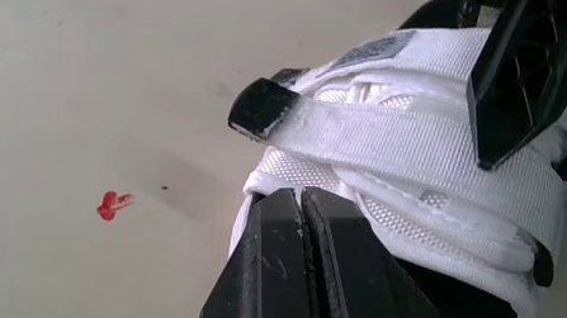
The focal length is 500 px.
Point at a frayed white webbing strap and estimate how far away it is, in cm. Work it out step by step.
Position in the image: (377, 134)
Edges: (297, 78), (562, 222)
Size in the image = √((562 - 297)² + (222 - 78)²) = 302 px
True size ≈ 10.1 cm
Depth = focal length × true size / size in the image = 500 × 10.1 / 302 = 16.7 cm
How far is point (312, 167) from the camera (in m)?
0.155
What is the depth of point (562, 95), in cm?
14.6
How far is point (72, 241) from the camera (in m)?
0.177
